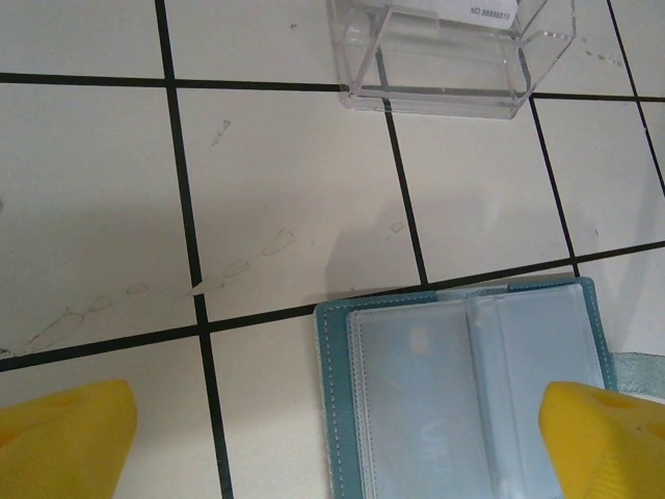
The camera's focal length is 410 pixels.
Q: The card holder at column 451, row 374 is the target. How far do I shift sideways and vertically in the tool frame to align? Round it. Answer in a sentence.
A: In the end effector's frame, pointing the fingers straight at the card holder at column 451, row 374 calls for a shift of 2 in to the right and 2 in down.
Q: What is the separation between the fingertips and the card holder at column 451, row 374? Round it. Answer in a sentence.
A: The distance separating the card holder at column 451, row 374 from the fingertips is 4 in.
